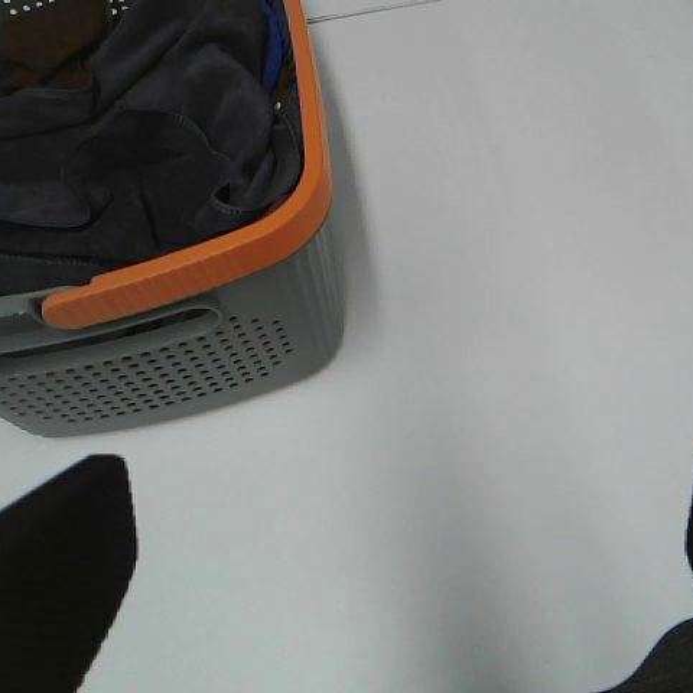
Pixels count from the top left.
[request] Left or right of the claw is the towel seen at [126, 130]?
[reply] left
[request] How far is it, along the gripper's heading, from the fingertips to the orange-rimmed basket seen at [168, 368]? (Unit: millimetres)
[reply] approx. 277 millimetres
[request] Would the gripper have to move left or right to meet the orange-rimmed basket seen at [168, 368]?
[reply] left
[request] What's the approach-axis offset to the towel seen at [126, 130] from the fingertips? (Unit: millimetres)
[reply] approx. 395 millimetres
